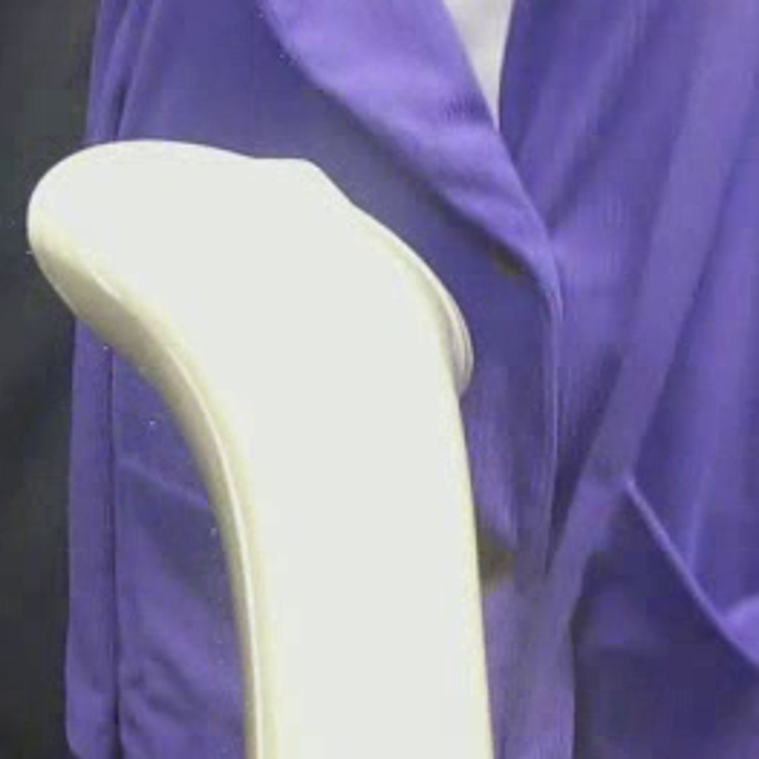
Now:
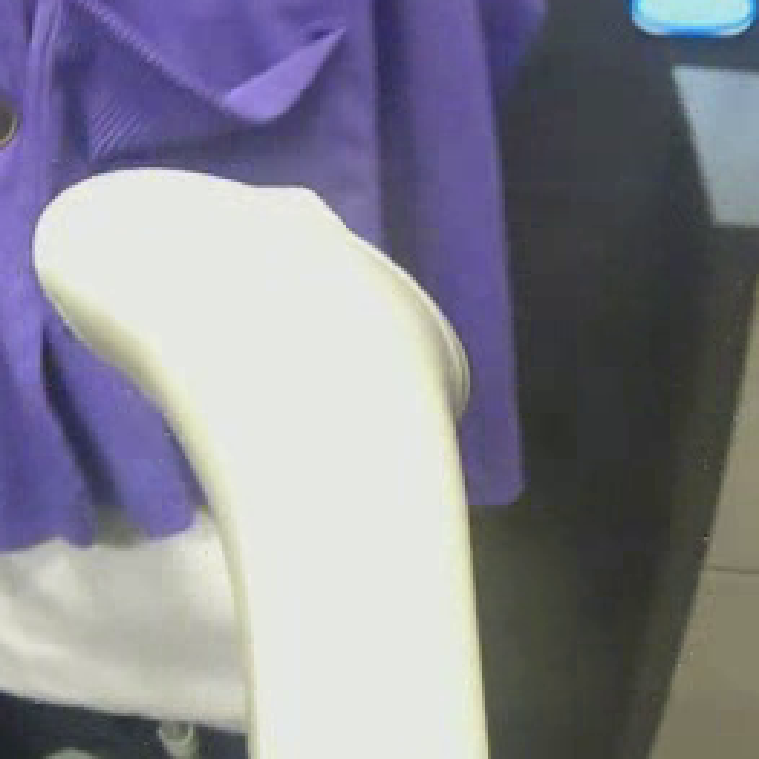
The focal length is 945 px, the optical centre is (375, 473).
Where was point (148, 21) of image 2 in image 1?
[679, 479]
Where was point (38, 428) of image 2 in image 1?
out of view
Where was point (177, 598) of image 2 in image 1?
out of view
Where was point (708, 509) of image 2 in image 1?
out of view
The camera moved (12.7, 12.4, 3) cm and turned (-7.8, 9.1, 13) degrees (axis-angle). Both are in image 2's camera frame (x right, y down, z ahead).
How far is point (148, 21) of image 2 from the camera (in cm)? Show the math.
Same point in image 1: (679, 479)
Lens distortion: too large to triangulate
Estimated depth ~ 29.1 cm
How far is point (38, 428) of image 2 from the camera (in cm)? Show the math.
Same point in image 1: out of view, so can't triangulate
Estimated depth ~ 32.6 cm
